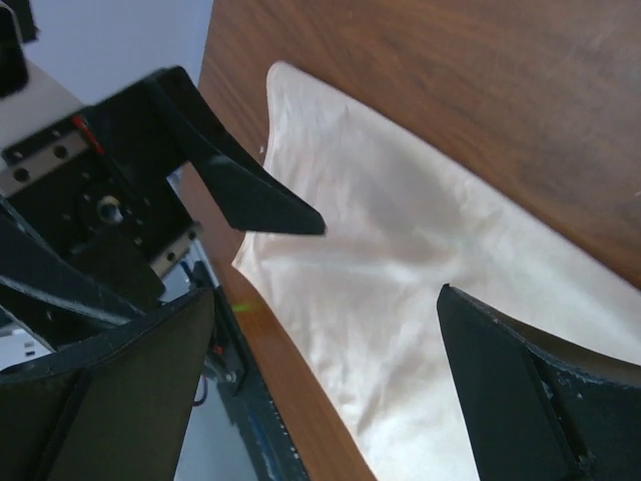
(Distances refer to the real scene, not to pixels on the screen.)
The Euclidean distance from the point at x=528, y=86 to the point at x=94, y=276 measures 9 inches.
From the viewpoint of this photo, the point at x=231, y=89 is 19 inches away.
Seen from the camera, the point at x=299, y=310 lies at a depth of 15 inches.
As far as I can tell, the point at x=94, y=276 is 8 inches from the camera.
